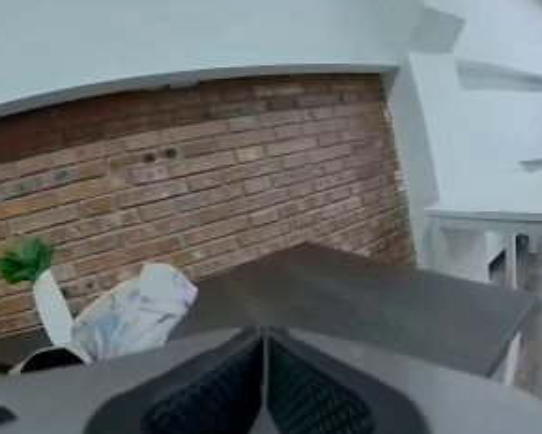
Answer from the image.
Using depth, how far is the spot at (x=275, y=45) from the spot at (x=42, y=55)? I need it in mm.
765 mm
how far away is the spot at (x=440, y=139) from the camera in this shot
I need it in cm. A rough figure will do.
121 cm
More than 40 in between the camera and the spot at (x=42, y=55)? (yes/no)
no
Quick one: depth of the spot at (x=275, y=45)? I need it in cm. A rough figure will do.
90 cm
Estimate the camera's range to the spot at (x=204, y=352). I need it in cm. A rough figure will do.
10 cm
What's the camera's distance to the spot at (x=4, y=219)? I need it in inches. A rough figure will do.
27 in
